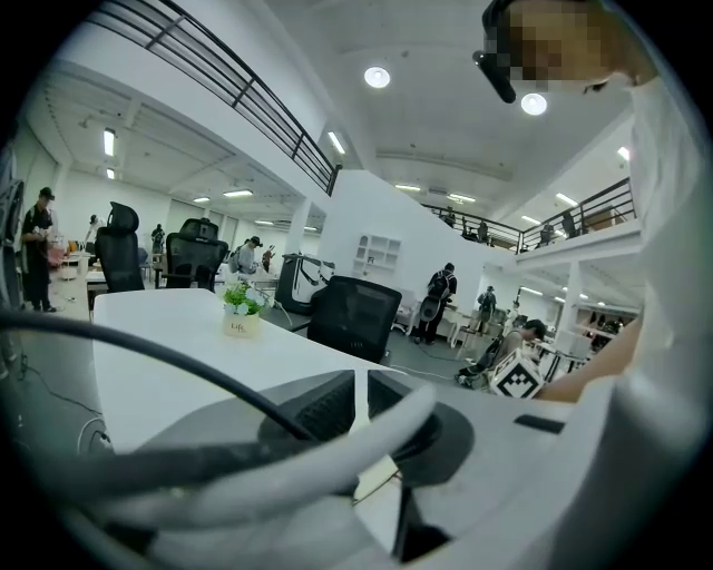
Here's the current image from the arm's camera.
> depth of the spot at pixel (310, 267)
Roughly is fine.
10 ft, roughly.
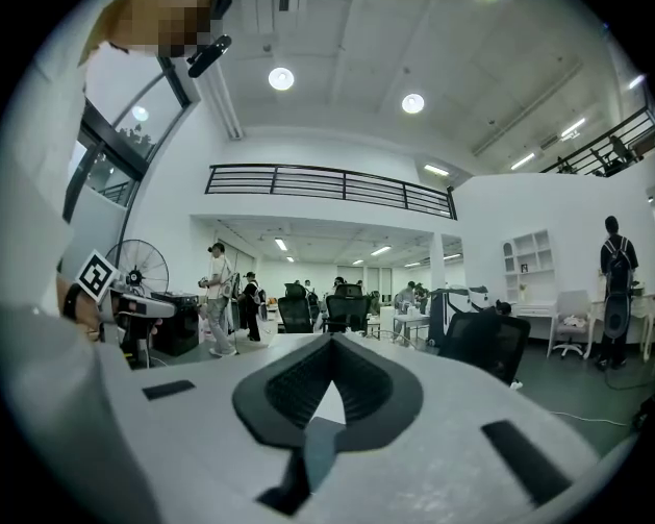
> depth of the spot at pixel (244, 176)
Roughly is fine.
10 ft, roughly.
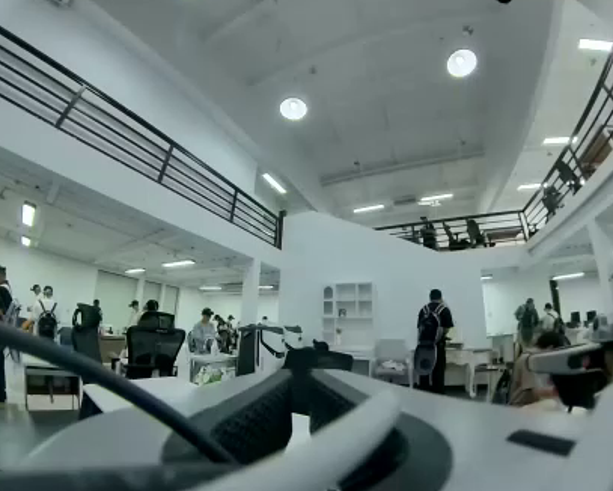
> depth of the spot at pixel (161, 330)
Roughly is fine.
5 ft, roughly.
